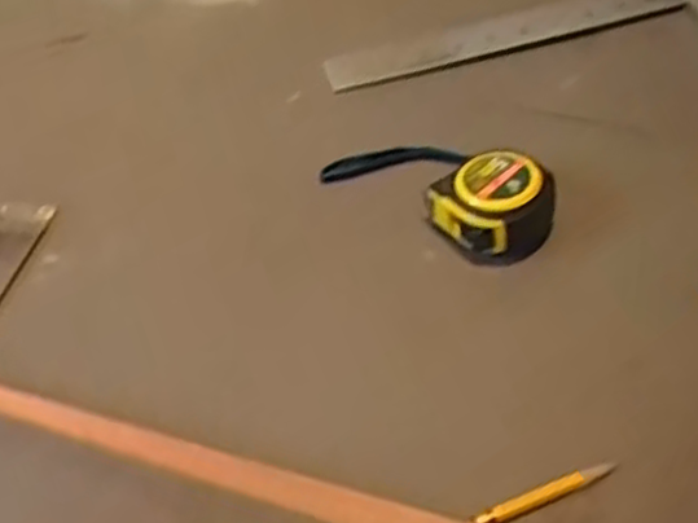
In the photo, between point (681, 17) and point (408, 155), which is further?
point (681, 17)

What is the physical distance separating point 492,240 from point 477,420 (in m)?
0.11

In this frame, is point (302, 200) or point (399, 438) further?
point (302, 200)

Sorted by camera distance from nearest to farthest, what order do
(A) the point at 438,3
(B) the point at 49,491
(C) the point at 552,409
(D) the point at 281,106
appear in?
(B) the point at 49,491 < (C) the point at 552,409 < (D) the point at 281,106 < (A) the point at 438,3

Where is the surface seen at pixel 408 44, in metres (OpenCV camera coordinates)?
(0.045, -0.164, 0.733)

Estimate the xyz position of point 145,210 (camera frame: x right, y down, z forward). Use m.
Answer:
(-0.130, -0.033, 0.618)

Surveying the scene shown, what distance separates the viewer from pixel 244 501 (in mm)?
453

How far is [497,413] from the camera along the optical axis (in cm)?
53.3

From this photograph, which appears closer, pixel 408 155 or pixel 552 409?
pixel 552 409

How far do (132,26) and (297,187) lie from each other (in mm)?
217

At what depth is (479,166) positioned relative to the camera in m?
0.59

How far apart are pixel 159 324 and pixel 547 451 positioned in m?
0.24

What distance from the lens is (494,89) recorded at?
27.75 inches

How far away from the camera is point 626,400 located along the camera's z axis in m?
0.51

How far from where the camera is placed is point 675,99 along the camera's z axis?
664 millimetres

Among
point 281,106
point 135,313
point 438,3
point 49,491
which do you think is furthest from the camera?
point 438,3

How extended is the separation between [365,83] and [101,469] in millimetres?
355

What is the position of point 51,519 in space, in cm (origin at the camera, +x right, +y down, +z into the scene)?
(-14.4, 12.5, 47.0)

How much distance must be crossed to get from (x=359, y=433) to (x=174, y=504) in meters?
0.13

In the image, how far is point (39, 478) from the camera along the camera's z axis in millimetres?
476

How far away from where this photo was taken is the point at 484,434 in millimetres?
529

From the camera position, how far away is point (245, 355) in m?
0.58

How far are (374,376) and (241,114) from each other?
0.730ft
